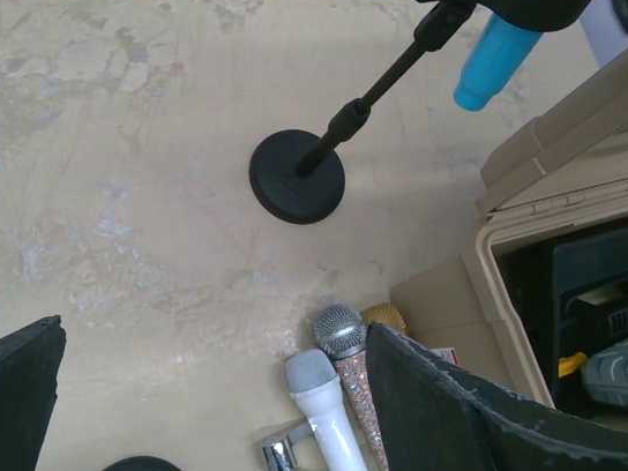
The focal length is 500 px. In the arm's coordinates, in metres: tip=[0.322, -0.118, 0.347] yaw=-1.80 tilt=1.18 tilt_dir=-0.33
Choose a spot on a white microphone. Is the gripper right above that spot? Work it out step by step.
White microphone: pixel (314, 380)
Spot straight below the gripper: (140, 389)
Offset right in the image ≈ 0.154 m
Offset up in the image ≈ 0.008 m
Image right, in the arm's axes = (cos(yaw), sin(yaw)) = (cos(-1.80), sin(-1.80)) = (-0.227, -0.974)
Image up, in the arm's axes = (-sin(yaw), cos(yaw)) = (0.974, -0.227)
Move = offset right × image right + offset up × image up = 0.154 × (-0.227, -0.974) + 0.008 × (0.974, -0.227) = (-0.027, -0.152) m
New position = tip + move = (0.322, -0.118) + (-0.027, -0.152) = (0.295, -0.270) m
Distance to move = √((-0.027)² + (-0.152)²) = 0.154 m
Lined up (within 0.02 m)? 0.154 ≥ 0.02, so no
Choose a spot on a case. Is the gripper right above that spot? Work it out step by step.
Case: pixel (617, 158)
Spot straight below the gripper: (140, 389)
Offset right in the image ≈ 0.378 m
Offset up in the image ≈ 0.186 m
Image right, in the arm's axes = (cos(yaw), sin(yaw)) = (cos(-1.80), sin(-1.80)) = (-0.227, -0.974)
Image up, in the arm's axes = (-sin(yaw), cos(yaw)) = (0.974, -0.227)
Move = offset right × image right + offset up × image up = 0.378 × (-0.227, -0.974) + 0.186 × (0.974, -0.227) = (0.095, -0.410) m
New position = tip + move = (0.322, -0.118) + (0.095, -0.410) = (0.417, -0.528) m
Distance to move = √(0.095² + (-0.410)²) = 0.421 m
Lined up (within 0.02 m)? 0.421 ≥ 0.02, so no
